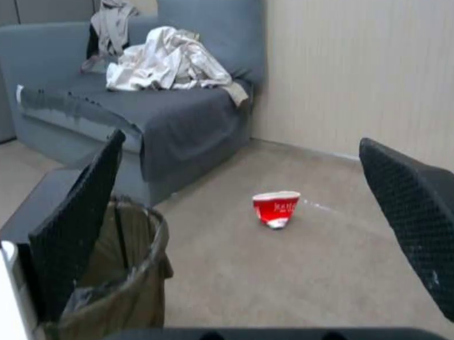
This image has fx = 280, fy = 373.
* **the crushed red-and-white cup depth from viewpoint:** 89.9 centimeters
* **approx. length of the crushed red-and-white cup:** 13.0 centimeters
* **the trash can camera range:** 36.0 centimeters
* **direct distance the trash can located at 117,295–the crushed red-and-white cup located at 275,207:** 62.1 centimeters
